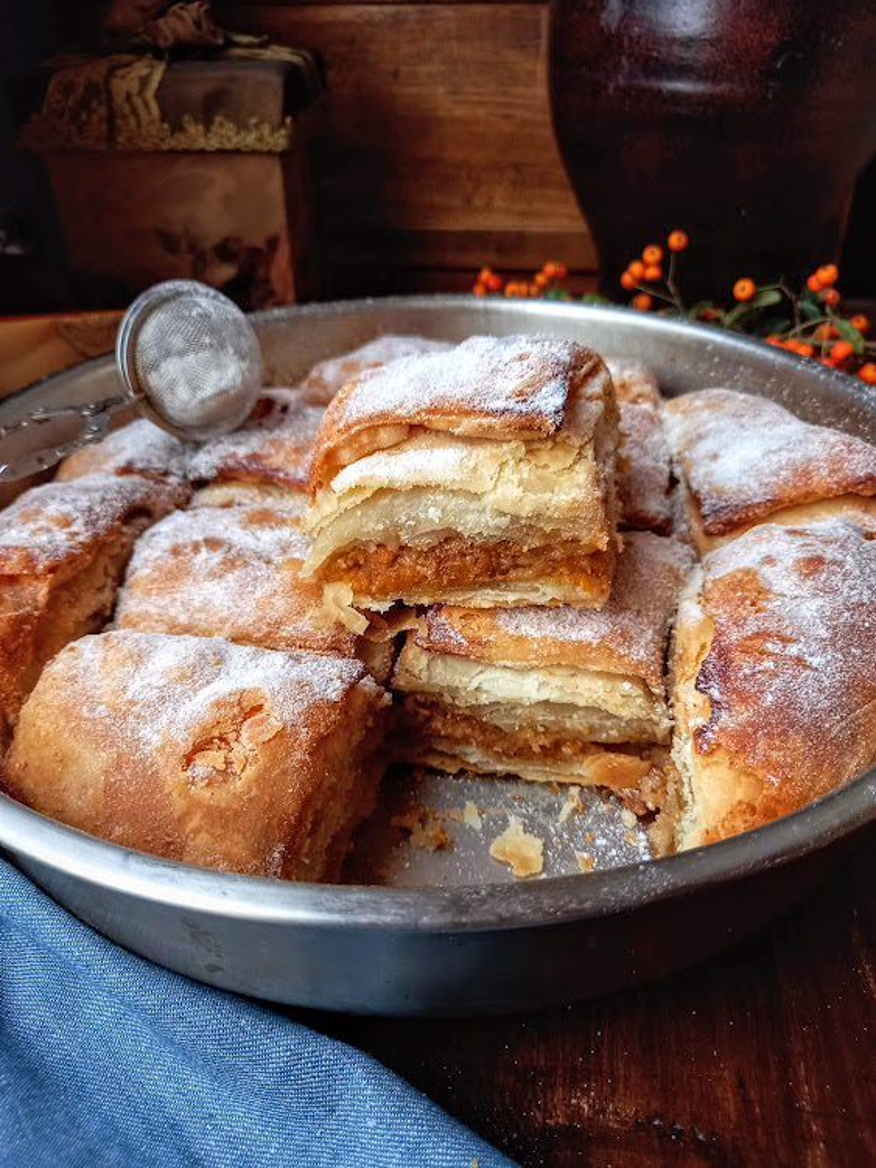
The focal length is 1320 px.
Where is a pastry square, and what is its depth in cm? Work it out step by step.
Position in the image: (470, 479)
Edge pixels: (302, 523), (616, 439)
Size in the image = sqrt((616 - 302)^2 + (523 - 439)^2) = 325 px
Physical size: about 9.3 cm
Distance = focal length * physical size / size in the image = 1320 * 9.3 / 325 = 37.8 cm
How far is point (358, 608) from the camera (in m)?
0.40
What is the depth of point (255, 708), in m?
0.35
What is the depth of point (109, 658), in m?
0.37
